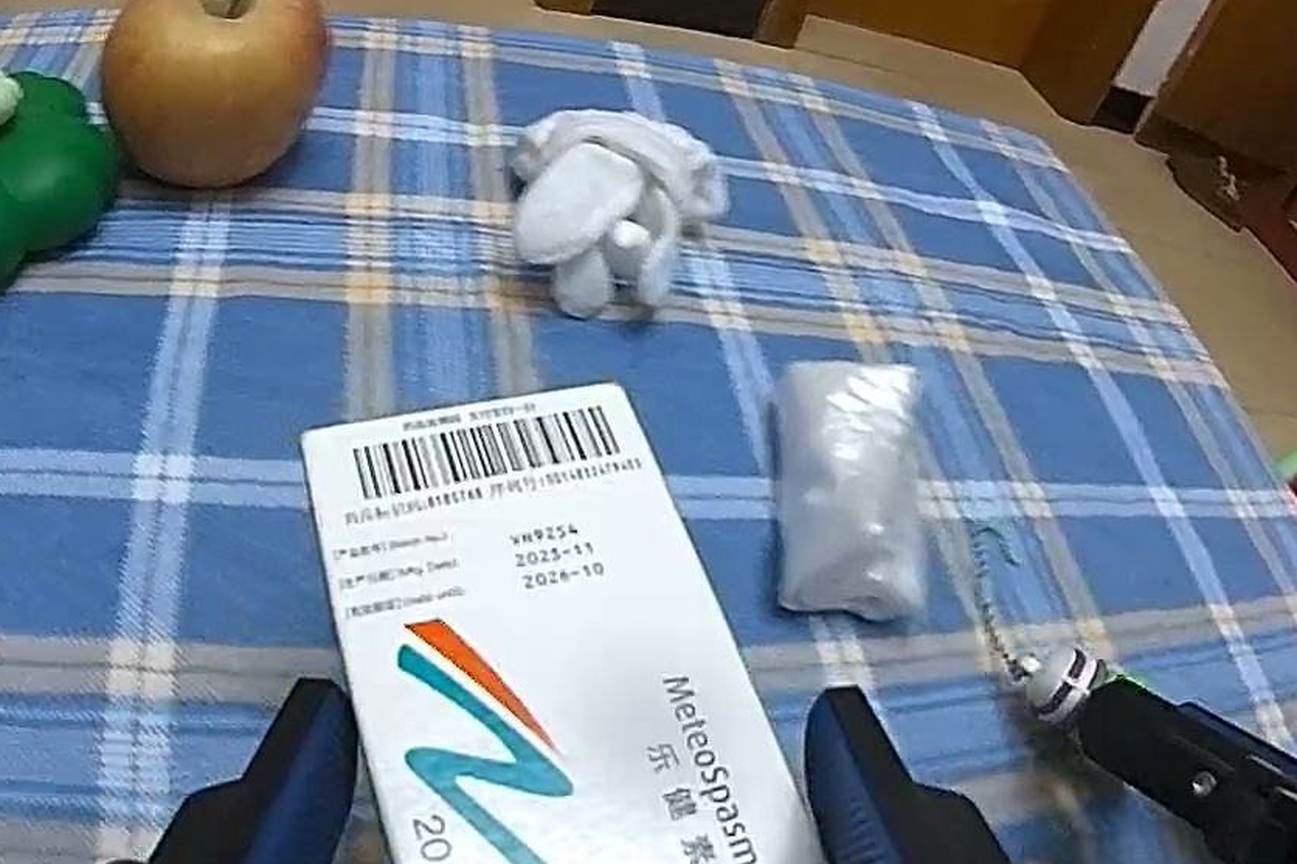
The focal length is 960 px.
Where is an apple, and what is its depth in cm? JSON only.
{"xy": [217, 56], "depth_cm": 22.7}
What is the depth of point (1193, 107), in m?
2.079
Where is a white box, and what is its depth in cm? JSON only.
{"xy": [598, 821], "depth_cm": 10.3}
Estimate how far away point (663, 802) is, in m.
0.105
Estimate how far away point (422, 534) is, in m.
0.122
